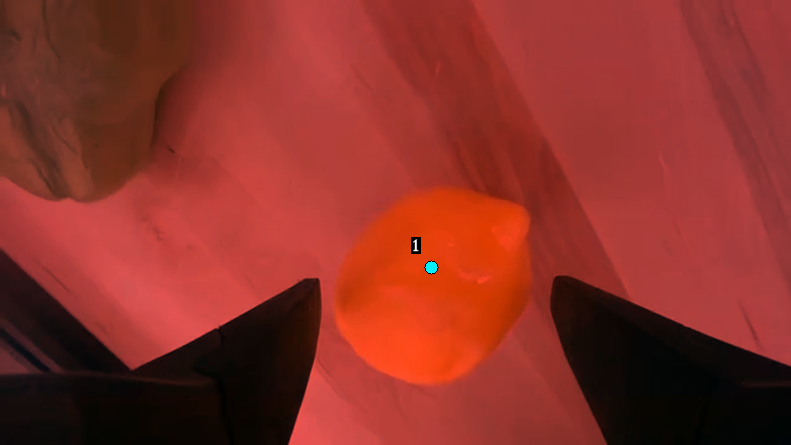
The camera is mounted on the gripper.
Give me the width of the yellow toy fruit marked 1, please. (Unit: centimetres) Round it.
Roughly 6 cm.
